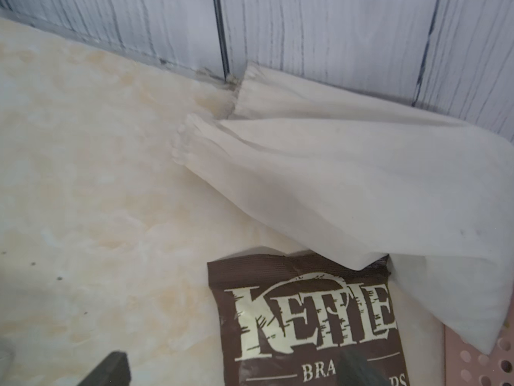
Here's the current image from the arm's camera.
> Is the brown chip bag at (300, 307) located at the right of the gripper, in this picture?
yes
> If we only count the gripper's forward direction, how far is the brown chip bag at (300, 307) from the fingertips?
9.1 centimetres
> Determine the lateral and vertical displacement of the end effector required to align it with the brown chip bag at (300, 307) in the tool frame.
5.4 centimetres to the right, 7.2 centimetres down
